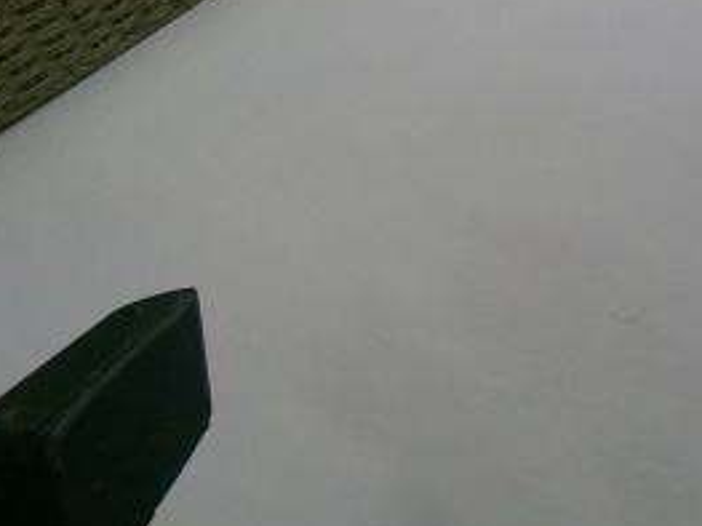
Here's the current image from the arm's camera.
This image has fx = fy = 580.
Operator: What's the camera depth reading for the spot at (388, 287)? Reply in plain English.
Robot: The estimated depth of the spot at (388, 287) from the camera is 9.7 inches.
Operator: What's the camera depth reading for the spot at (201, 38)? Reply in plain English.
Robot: The estimated depth of the spot at (201, 38) from the camera is 16.5 inches.
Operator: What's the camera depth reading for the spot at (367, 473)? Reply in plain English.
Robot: The estimated depth of the spot at (367, 473) from the camera is 7.8 inches.
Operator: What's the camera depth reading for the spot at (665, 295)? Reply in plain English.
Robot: The estimated depth of the spot at (665, 295) from the camera is 8.2 inches.
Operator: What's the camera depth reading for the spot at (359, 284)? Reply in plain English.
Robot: The estimated depth of the spot at (359, 284) from the camera is 9.9 inches.
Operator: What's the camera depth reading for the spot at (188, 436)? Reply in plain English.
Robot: The estimated depth of the spot at (188, 436) from the camera is 3.5 inches.
